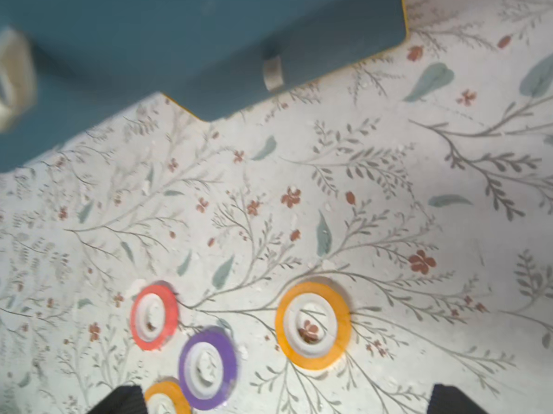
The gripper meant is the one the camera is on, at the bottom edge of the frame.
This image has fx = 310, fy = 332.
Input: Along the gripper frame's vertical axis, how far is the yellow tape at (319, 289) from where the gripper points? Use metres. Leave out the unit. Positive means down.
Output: 0.046
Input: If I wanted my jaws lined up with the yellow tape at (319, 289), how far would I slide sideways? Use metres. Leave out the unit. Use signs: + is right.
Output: 0.022
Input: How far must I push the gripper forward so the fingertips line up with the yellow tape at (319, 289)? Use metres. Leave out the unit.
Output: 0.117
